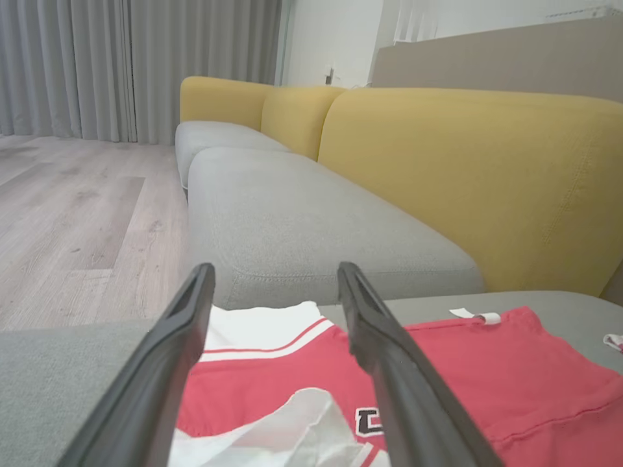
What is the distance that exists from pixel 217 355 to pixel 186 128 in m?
2.044

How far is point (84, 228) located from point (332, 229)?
112.6 centimetres

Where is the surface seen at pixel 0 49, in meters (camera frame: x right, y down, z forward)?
(-2.680, -1.618, 2.386)

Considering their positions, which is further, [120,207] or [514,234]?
[120,207]

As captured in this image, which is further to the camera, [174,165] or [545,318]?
[174,165]

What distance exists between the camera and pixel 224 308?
1.586 feet

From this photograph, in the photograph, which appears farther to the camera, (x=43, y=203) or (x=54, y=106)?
(x=54, y=106)

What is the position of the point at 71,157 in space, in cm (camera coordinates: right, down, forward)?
(-179.5, -57.9, 216.9)

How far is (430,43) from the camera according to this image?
53.05 inches

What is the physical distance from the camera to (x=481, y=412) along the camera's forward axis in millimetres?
250

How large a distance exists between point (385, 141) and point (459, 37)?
1.696 feet

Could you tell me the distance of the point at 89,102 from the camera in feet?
9.076

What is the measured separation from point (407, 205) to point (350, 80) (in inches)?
49.04

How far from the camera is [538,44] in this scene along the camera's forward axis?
0.967 m

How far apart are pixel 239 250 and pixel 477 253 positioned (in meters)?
0.543

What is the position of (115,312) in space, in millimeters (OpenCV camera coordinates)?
(-538, 217, 802)

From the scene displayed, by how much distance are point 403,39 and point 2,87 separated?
3.323 meters

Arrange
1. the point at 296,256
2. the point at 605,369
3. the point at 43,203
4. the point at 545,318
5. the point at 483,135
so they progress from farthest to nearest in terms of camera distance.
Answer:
the point at 43,203 > the point at 483,135 > the point at 296,256 > the point at 545,318 > the point at 605,369

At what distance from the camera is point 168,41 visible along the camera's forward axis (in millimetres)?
2833

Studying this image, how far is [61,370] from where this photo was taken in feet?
0.728

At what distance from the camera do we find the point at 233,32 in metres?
3.019

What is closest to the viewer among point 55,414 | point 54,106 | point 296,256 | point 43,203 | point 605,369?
point 55,414

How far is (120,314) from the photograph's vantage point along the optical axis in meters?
0.794
